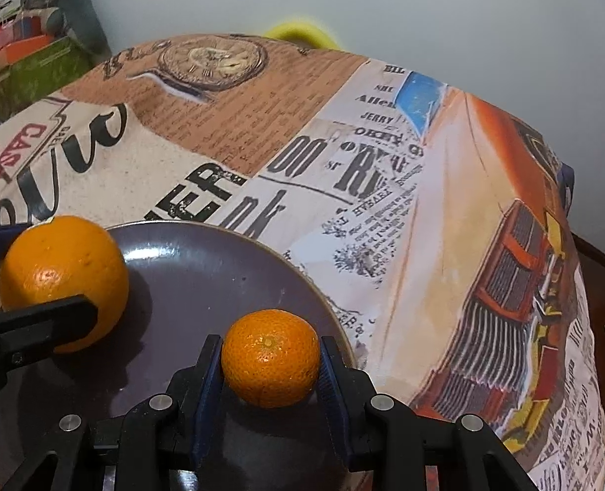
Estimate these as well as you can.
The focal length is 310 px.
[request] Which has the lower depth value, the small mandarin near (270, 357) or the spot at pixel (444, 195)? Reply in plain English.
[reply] It looks like the small mandarin near (270, 357) is nearer.
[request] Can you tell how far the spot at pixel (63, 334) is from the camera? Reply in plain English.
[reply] I'd say 8.0 cm.
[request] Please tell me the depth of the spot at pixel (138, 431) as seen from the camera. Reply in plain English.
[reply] That's 5.6 cm.
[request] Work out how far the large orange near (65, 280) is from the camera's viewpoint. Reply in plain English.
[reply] Somewhere near 9.1 cm.
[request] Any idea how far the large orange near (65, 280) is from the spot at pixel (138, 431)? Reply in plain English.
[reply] 7.1 cm or so.
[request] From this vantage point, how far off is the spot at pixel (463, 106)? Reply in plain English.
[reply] Maybe 29.0 cm.
